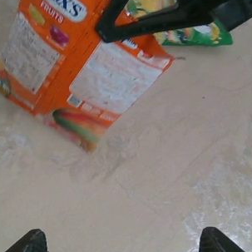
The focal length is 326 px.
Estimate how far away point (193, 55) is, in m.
0.45
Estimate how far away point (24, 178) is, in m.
0.34
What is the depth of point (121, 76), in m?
0.27
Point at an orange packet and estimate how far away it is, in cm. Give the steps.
Location: (76, 72)
Edges: (17, 14), (132, 103)
Size in pixels = √((132 - 17)² + (103 - 14)²) = 145 px
Physical size ≈ 12.0 cm
Distance from the camera = focal length · physical size / size in pixels = 326 · 12.0 / 145 = 27.0 cm
